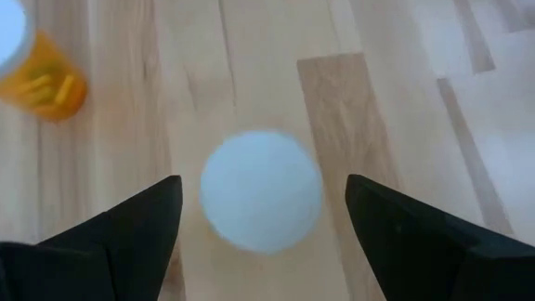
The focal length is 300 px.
- Where's the bottle at pixel <1, 58> relative to you, gripper frame, all three ways?
- Left by 0.107 metres, then up by 0.044 metres, then forward by 0.027 metres
